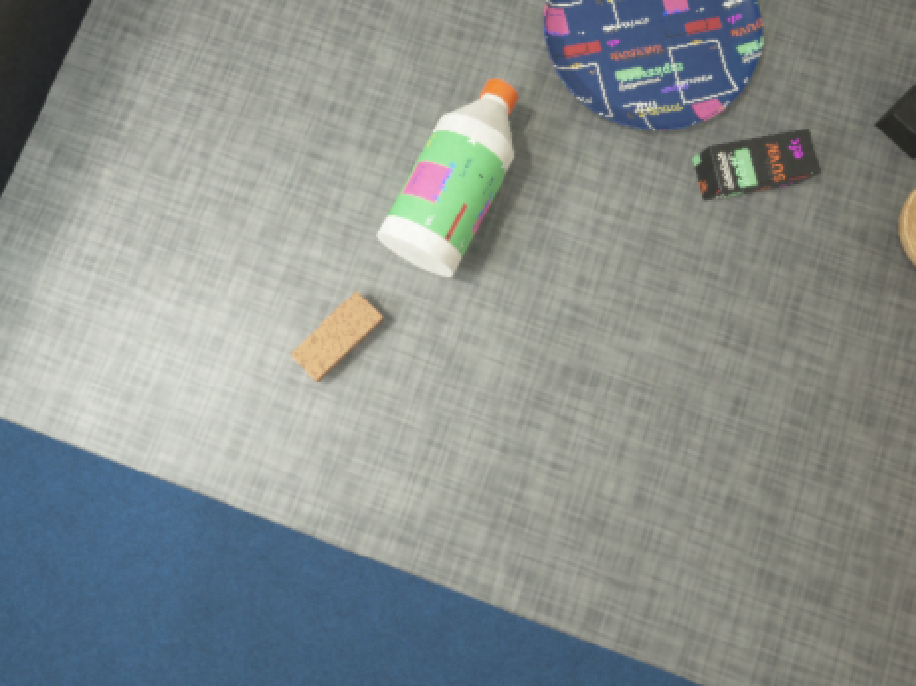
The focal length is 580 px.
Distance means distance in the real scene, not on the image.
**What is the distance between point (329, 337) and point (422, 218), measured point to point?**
0.120 m

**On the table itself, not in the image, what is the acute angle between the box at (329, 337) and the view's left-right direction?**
44 degrees

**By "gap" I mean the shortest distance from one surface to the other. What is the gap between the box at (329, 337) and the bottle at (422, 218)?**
0.044 m

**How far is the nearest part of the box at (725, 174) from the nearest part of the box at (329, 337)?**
0.292 m

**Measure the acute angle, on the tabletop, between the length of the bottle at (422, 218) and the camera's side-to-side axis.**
63 degrees

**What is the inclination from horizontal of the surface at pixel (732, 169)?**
0 degrees

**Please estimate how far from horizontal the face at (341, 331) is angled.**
0 degrees

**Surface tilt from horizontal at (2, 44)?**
90 degrees

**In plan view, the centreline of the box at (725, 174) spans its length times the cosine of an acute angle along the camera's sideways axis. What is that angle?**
11 degrees

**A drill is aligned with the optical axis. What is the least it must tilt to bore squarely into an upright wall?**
84 degrees

